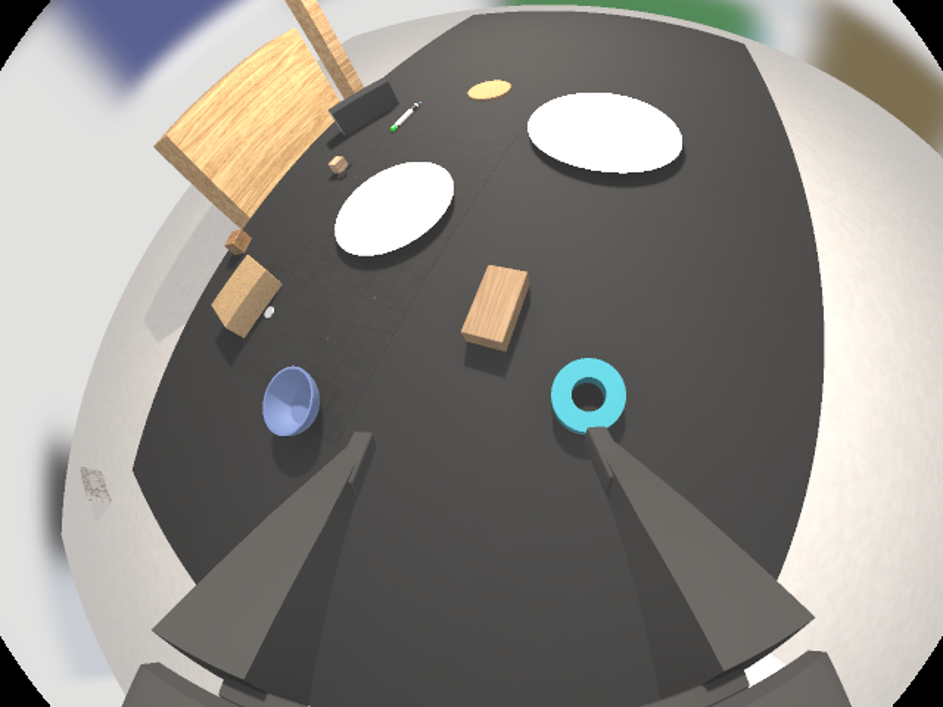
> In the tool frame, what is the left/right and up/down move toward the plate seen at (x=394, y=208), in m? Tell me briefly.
0.120 m left and 0.101 m up in the tool frame.
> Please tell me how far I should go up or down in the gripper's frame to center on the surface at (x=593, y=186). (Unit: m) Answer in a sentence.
Go 0.135 m up.
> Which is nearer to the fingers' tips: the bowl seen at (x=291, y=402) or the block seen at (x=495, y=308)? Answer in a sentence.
It would be the block.
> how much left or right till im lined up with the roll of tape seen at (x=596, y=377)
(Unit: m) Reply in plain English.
0.108 m right to line up with the roll of tape.
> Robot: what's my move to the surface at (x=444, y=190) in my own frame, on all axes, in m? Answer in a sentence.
Shift 0.044 m left, 0.123 m up and 0.384 m forward.
